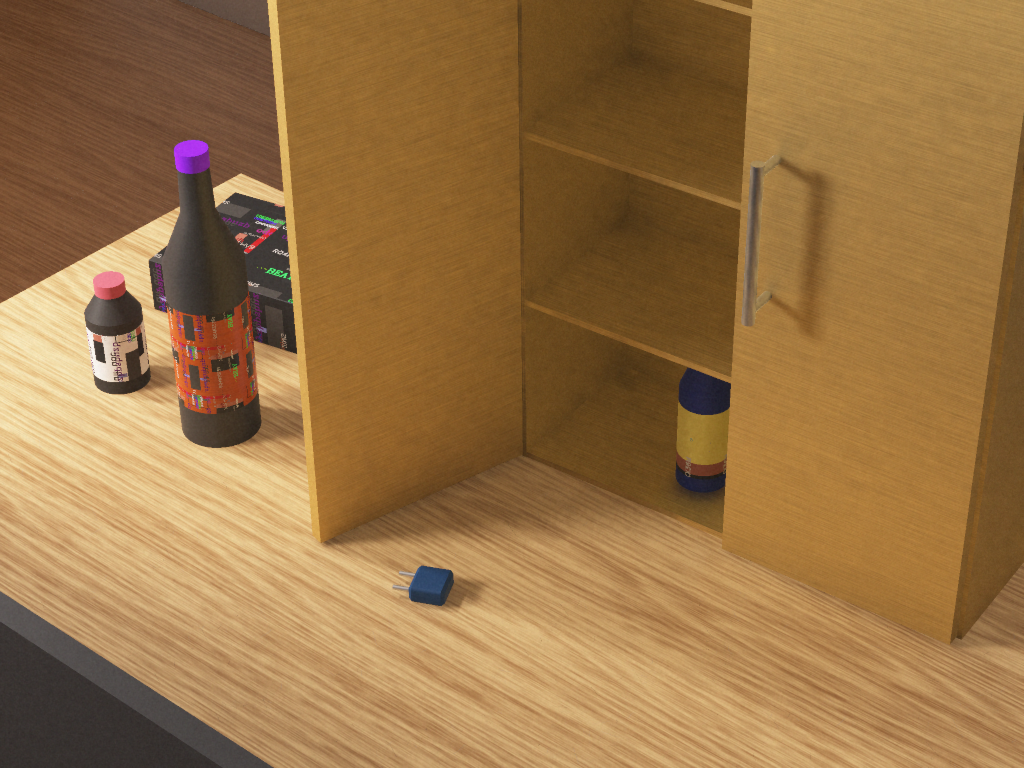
how far is the bottle seen at <702, 431> from the charger seen at <428, 585> in real life
0.9 feet
What's the difference between how far the spot at <270, 228> is and how far the spot at <533, 272> is from the camera?
1.1 feet
Depth reading at the charger seen at <428, 585>?
6.1 feet
